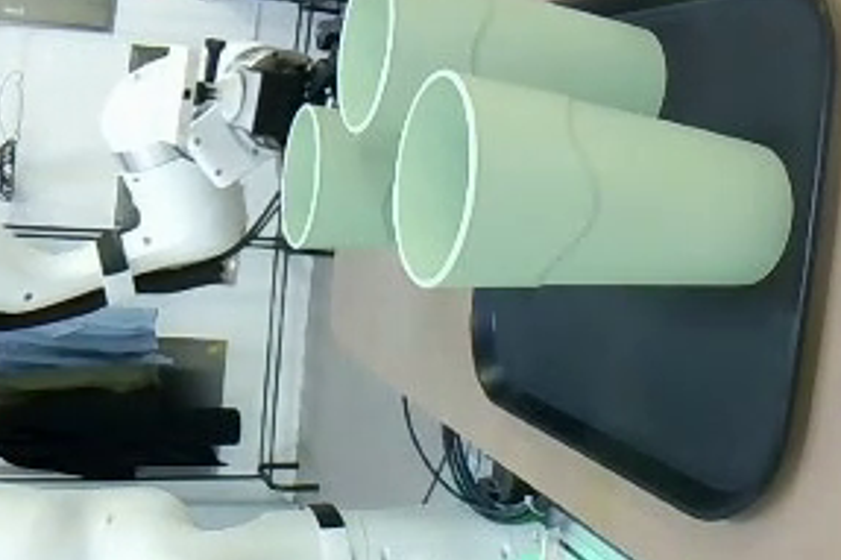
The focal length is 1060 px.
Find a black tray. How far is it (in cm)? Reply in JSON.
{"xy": [666, 382], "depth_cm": 53.7}
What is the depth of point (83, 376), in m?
4.13
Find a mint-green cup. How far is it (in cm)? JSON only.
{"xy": [528, 186], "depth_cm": 38.6}
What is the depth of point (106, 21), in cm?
396.3
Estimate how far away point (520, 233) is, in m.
0.39
